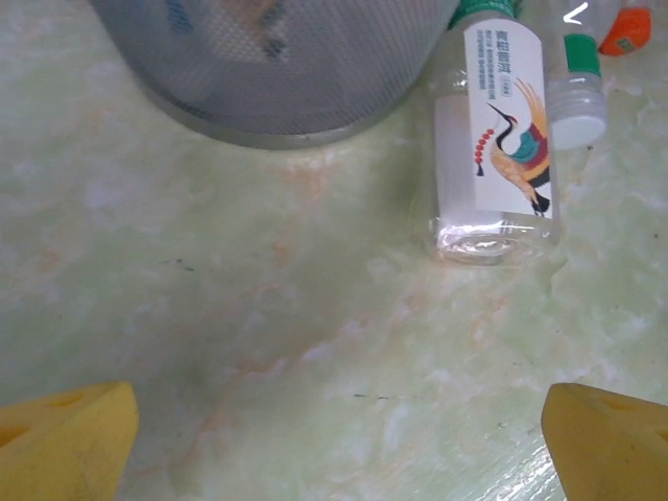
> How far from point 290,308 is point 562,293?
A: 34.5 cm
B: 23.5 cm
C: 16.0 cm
C
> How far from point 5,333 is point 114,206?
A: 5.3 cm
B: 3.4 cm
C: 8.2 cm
C
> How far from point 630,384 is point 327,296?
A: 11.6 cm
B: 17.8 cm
B
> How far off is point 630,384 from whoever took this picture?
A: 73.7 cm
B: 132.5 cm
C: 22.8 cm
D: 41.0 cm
C
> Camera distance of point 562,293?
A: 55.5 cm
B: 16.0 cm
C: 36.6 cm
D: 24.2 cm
D
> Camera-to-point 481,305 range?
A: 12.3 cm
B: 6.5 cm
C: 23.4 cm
C
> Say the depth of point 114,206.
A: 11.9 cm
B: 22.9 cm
B
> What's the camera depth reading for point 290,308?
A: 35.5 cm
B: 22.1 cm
B
